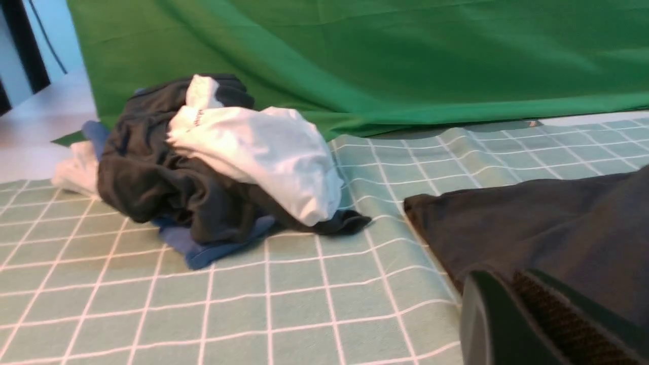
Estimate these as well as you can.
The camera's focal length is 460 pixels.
> Does the spot at pixel (309, 144) fall at a range of less than 1 m from the camera? Answer yes or no.
yes
> Could you figure out which of the spot at pixel (266, 92) and the spot at pixel (179, 158) is farther away? Tell me briefly.
I'd go with the spot at pixel (266, 92).
> Quick one: depth of the spot at pixel (211, 185)? Tell me briefly.
0.388 m from the camera.
> Along the viewing direction, how far away is the spot at pixel (318, 17)? Tell me briefly.
It's roughly 0.594 m from the lens.
> Can you tell how far the spot at pixel (308, 57) is from the camera? Tell me briefly.
That's 0.617 m.
